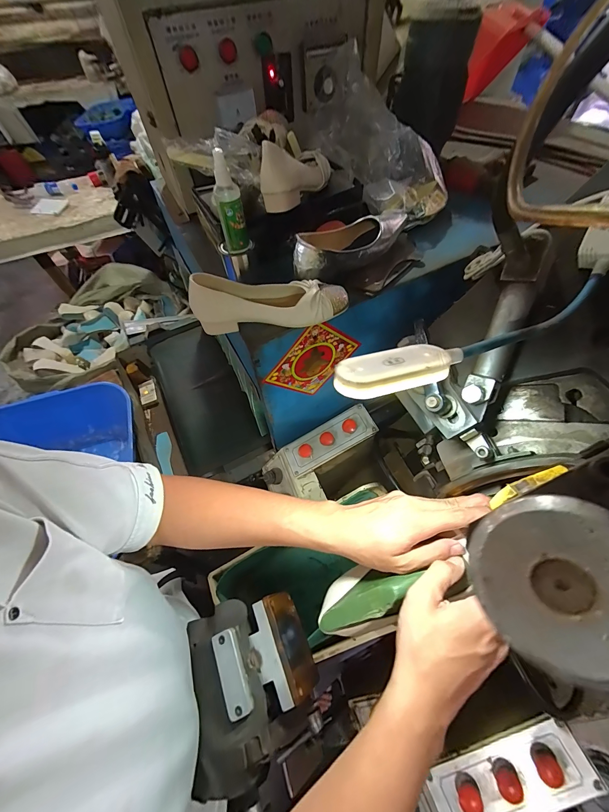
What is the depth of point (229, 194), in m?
0.453
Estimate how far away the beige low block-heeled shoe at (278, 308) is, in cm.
49.4
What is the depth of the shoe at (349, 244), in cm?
55.3
